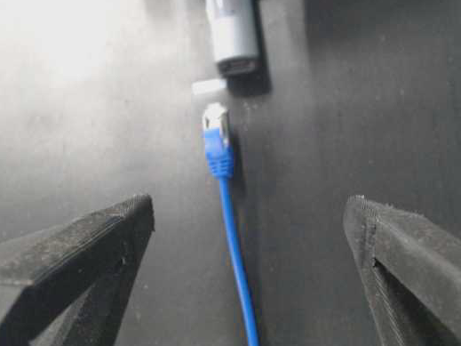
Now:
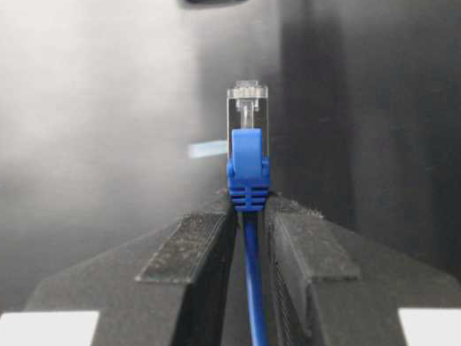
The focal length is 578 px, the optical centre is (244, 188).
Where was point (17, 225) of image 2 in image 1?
[58, 140]
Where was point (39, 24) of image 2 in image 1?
out of view
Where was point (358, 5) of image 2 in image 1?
out of view
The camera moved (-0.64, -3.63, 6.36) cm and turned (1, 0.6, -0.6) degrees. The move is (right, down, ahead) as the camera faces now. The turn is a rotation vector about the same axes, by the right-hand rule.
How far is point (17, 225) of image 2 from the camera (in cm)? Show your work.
Match in image 1: (58, 140)
Lens distortion: small
With the camera's turn undone = (58, 140) rotated by (-1, -0.6, 0.6) degrees = (52, 148)
Parallax in y = 148 - 225 = -77 px
Pixels from centre = 148 - 188 = -40 px
Depth = (focal length * move down - pixels from centre * move ahead) / parallax = (578 * (-3.63) - (-40) * 6.36) / (-77) = (-2098.14 - (-254.4)) / (-77) = -1843.74 / (-77) = 23.9 cm
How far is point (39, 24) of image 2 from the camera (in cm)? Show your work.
Match in image 1: out of view, so can't triangulate
Depth by eye: about 26.6 cm
